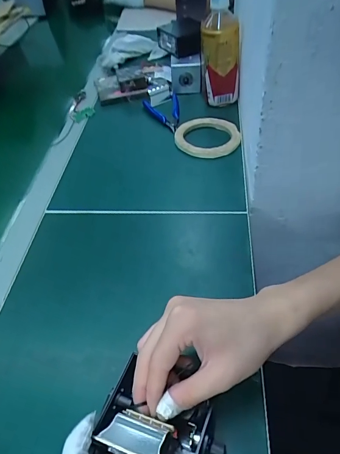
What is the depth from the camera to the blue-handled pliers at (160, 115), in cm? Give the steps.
Edge pixels: (173, 93), (173, 133)
Real size across the view ≈ 8.1 cm
Apparent size = 133 − 93 = 40 px
Focal length ≈ 340 px
Depth = focal length × real size / apparent size = 340 × 8.1 / 40 = 68.8 cm
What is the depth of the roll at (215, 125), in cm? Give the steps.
Edge pixels: (174, 138), (241, 138)
Real size across the view ≈ 12.0 cm
Apparent size = 241 − 174 = 67 px
Depth = focal length × real size / apparent size = 340 × 12.0 / 67 = 60.9 cm
